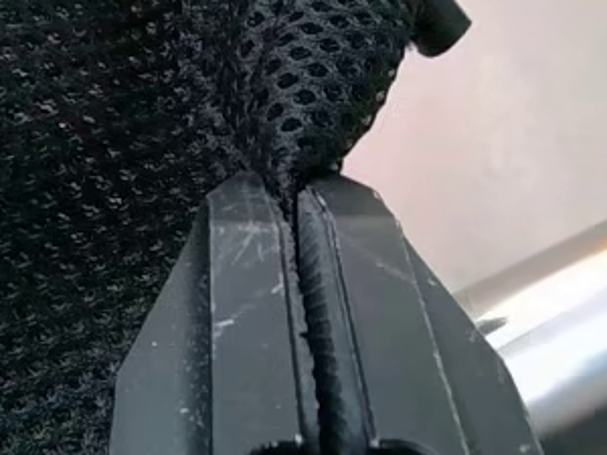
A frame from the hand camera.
true distance the spot at pixel [425, 389] to the spot at pixel [377, 71]: 1.6 inches
estimated depth of the spot at pixel [304, 118]: 3.3 inches
distance from camera to the spot at pixel [193, 136]: 4.3 inches
lens-to-spot at pixel [140, 267] distance: 4.1 inches
foreground pick, the spot at pixel [223, 308] vs the spot at pixel [51, 94]: the spot at pixel [223, 308]
